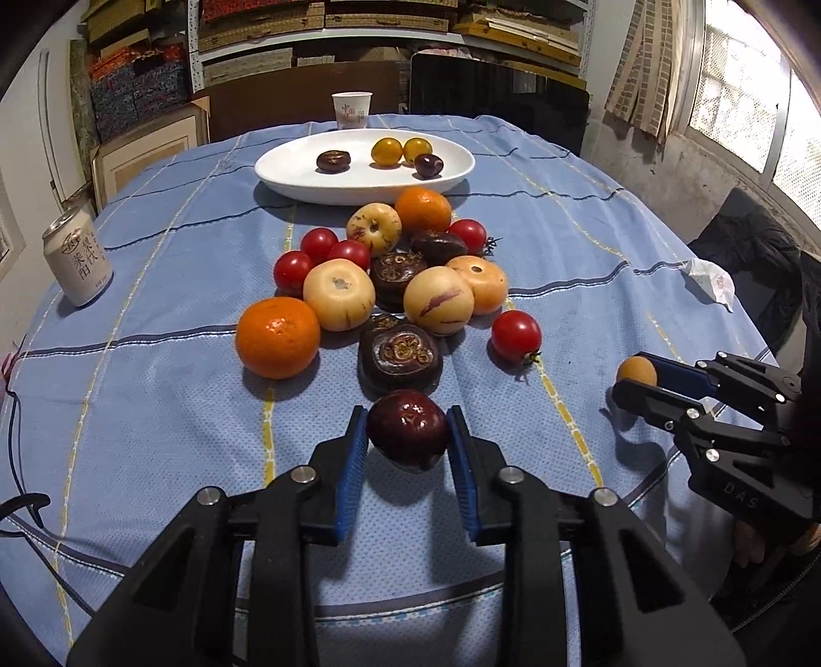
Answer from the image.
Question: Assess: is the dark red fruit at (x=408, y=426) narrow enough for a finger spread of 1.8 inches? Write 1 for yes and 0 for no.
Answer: 1

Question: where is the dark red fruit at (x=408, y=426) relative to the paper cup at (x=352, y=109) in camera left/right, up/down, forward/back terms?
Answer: 3.8 inches to the right, 17.1 inches down and 13.5 inches back

